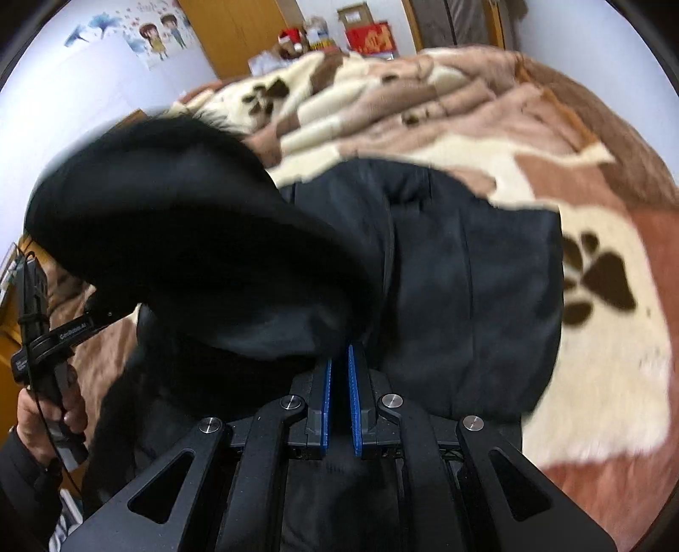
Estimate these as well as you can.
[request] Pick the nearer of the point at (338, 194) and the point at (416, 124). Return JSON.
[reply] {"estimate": "point at (338, 194)"}
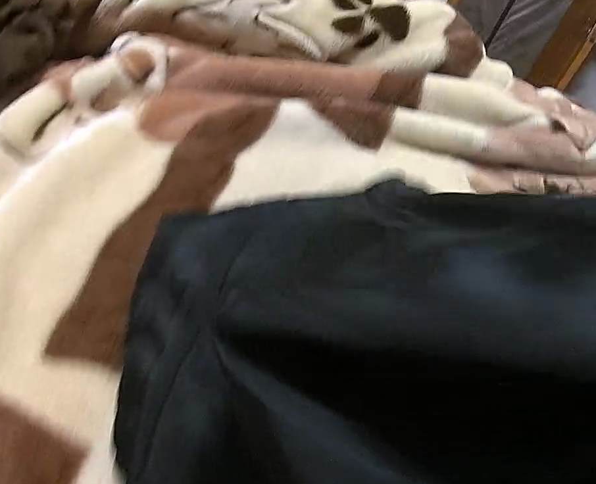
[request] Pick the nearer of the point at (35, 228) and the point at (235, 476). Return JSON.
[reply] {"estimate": "point at (235, 476)"}
